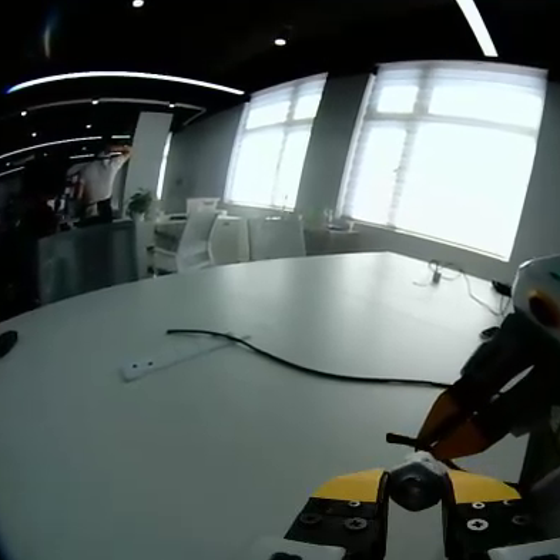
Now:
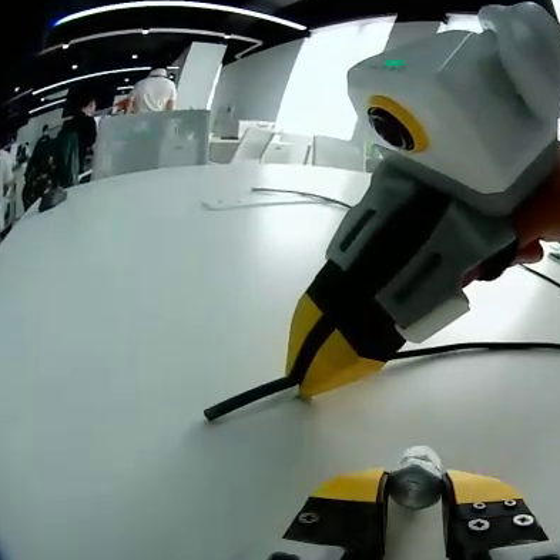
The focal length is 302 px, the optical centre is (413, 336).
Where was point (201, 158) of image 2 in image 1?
[134, 274]
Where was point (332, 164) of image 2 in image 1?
[270, 254]
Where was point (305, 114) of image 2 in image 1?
[250, 184]
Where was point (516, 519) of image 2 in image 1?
on the gripper
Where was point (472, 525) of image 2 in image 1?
on the gripper
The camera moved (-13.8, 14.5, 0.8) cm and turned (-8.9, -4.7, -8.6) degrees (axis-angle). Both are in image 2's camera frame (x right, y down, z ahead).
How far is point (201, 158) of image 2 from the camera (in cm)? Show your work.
In image 1: (134, 274)
Lens distortion: too large to triangulate
Depth: about 70.3 cm
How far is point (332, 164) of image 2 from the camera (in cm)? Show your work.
In image 1: (270, 254)
Lens distortion: too large to triangulate
Depth: about 163.1 cm
